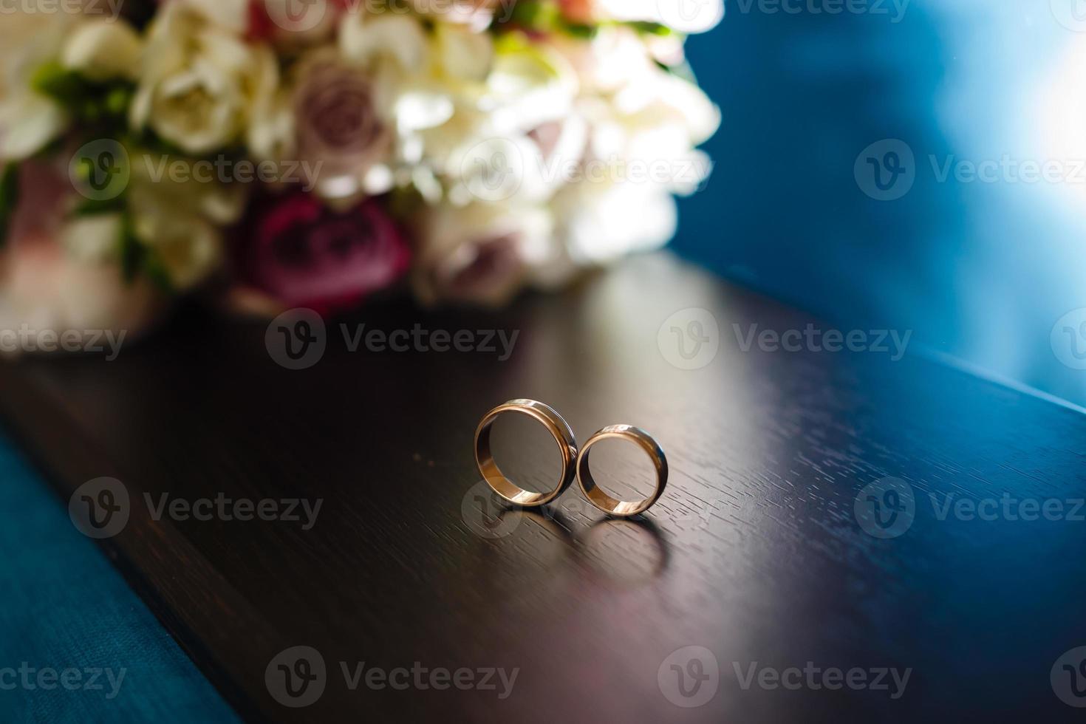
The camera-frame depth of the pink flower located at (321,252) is 419 mm.
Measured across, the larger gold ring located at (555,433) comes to 23 mm.
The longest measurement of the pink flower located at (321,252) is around 48 mm.
